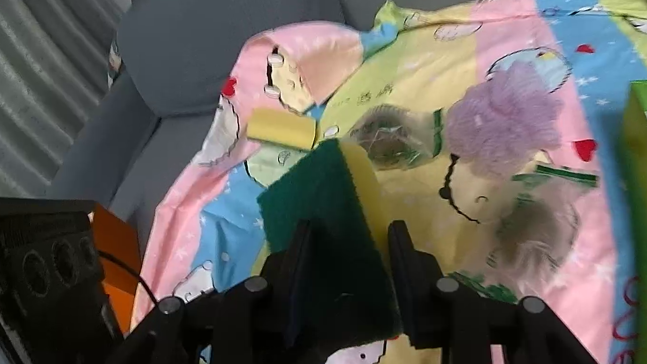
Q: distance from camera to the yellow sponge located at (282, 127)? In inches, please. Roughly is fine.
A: approximately 15 inches
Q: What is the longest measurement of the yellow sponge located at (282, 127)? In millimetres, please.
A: approximately 95 millimetres
